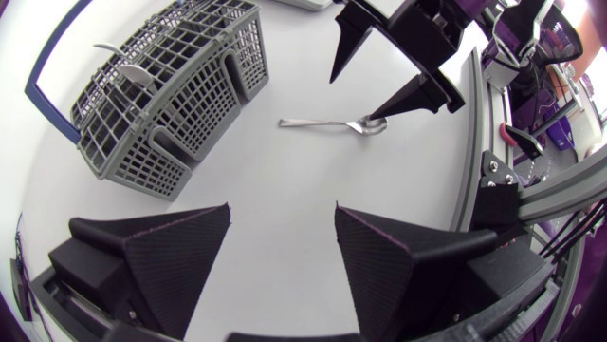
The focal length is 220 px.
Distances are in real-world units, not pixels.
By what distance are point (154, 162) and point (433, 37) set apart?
0.797 ft

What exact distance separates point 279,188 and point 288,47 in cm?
22.2

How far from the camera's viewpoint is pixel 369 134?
252mm

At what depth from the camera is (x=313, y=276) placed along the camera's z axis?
7.77 inches

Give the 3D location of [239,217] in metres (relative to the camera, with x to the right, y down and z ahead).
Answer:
(-0.060, 0.067, 0.222)

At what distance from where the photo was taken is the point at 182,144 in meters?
0.195

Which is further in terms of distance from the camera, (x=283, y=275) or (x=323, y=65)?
(x=323, y=65)

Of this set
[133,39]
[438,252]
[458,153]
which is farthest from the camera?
[458,153]

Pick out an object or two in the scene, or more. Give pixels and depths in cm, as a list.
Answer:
- spoon [331,123]: 25.7 cm
- basket [171,95]: 15.0 cm

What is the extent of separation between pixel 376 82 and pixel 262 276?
290mm

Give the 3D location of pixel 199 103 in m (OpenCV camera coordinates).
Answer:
(-0.091, -0.050, 0.189)

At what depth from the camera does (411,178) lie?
0.759ft

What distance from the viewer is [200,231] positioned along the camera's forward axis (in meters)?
0.077

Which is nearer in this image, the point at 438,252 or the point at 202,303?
the point at 438,252

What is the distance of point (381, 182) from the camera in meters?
0.231

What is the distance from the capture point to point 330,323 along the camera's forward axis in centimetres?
17.6

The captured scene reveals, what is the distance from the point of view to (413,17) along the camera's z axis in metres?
0.097

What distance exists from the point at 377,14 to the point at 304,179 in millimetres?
185
